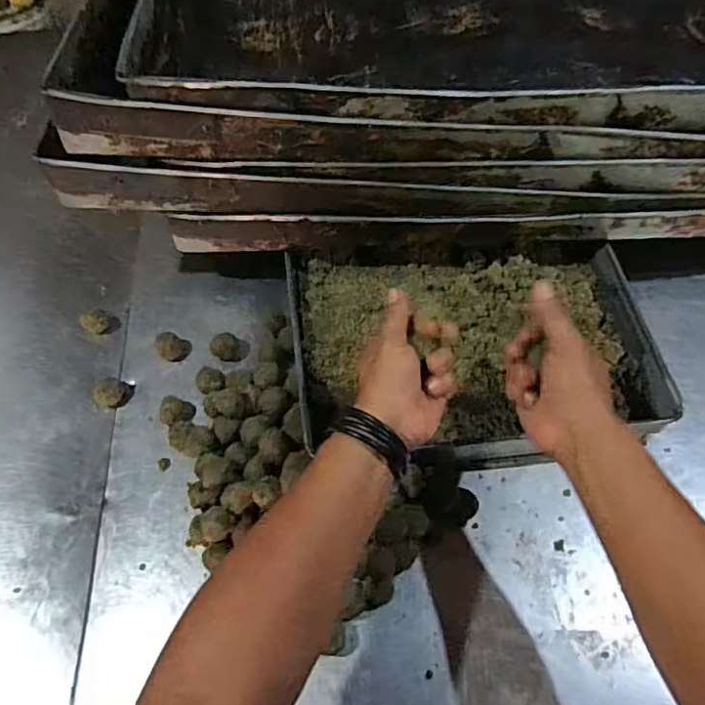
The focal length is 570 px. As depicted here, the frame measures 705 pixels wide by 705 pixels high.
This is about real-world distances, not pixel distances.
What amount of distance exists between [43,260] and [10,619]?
0.42 m

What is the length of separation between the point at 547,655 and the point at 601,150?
46.0 centimetres

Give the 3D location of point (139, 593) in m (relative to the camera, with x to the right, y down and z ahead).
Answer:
(-0.196, 0.218, 0.537)

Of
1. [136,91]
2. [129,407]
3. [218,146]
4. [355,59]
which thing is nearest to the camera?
[136,91]

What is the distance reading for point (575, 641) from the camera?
517mm

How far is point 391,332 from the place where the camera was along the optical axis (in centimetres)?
44.3

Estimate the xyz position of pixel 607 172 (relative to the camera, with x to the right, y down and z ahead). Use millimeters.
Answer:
(255, -182, 564)

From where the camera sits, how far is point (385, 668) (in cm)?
50.5

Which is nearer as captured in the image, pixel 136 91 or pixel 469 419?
pixel 136 91

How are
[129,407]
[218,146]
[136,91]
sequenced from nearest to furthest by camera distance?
1. [136,91]
2. [218,146]
3. [129,407]

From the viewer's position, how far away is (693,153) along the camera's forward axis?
0.54 m

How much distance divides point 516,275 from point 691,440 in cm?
24.5

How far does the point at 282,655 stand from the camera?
1.090 feet

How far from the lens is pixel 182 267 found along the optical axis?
2.402ft

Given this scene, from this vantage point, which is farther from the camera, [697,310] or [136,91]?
[697,310]

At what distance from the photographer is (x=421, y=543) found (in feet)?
1.79

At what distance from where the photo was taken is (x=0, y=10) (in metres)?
1.82

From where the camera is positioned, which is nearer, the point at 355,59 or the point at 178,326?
the point at 355,59

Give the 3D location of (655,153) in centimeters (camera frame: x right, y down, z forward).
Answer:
(29.3, -19.3, 54.5)

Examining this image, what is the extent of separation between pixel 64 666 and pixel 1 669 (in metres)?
0.06

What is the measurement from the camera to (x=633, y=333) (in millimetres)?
613

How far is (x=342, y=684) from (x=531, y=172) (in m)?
0.50

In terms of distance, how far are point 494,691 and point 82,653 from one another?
35.7 centimetres
